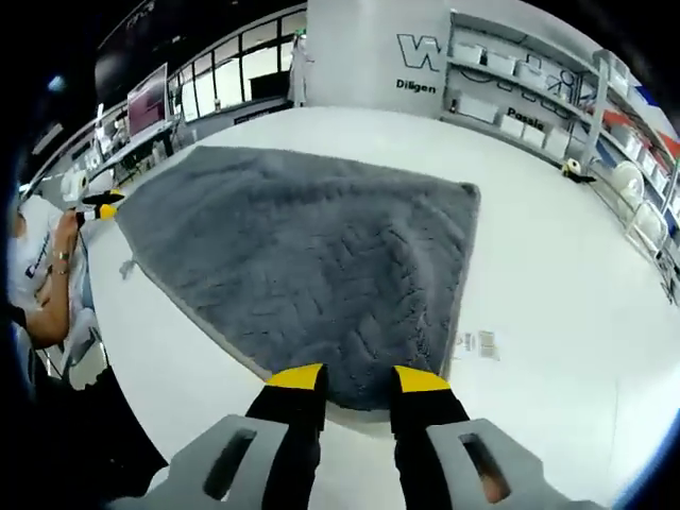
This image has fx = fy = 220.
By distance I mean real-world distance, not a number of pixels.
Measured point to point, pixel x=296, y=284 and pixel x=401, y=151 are thirty-eight centimetres apart.
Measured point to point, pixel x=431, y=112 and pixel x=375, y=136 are two hundred nineteen centimetres apart.
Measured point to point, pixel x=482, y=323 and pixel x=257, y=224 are twenty-three centimetres apart.
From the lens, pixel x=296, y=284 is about seventeen centimetres away.
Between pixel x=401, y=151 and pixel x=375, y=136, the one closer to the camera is pixel x=401, y=151.
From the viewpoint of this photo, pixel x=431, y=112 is one hundred ninety-seven centimetres away.
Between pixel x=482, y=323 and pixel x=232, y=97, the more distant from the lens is pixel x=232, y=97.
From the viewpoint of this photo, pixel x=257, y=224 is twenty-two centimetres away.
